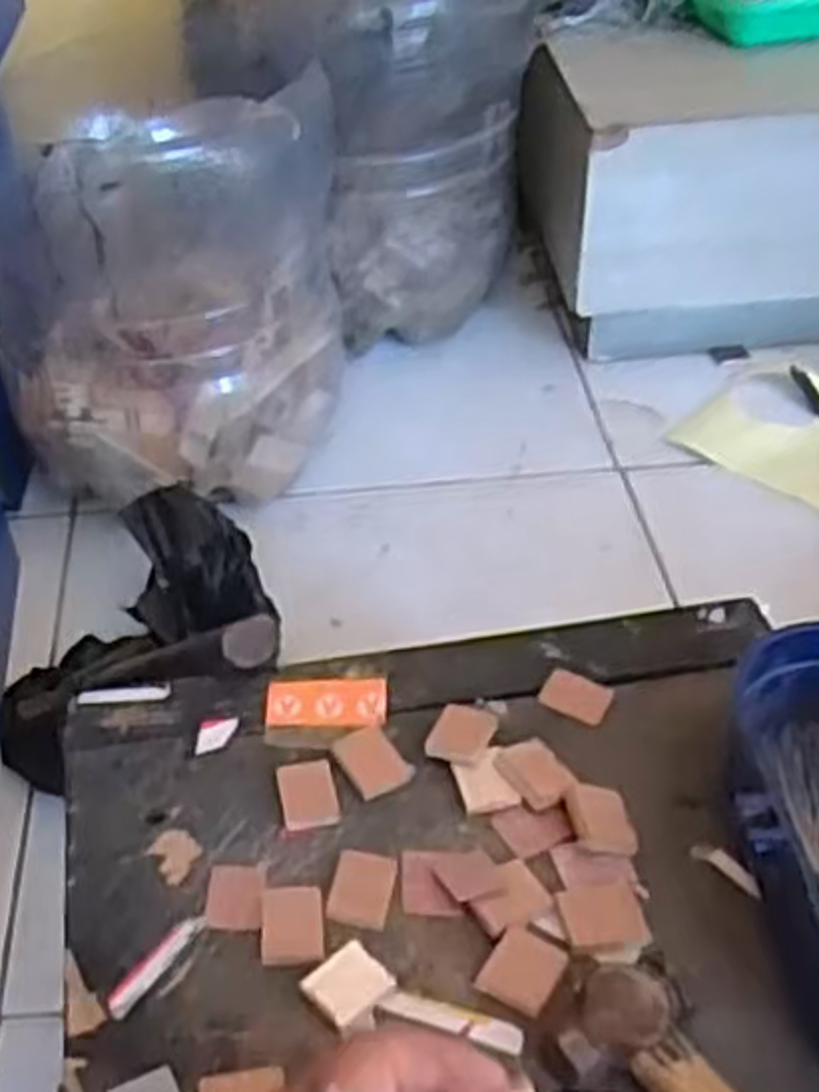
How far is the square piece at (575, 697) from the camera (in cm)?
46.3
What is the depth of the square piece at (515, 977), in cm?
37.8
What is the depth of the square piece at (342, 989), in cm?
38.1
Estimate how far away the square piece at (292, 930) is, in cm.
40.1
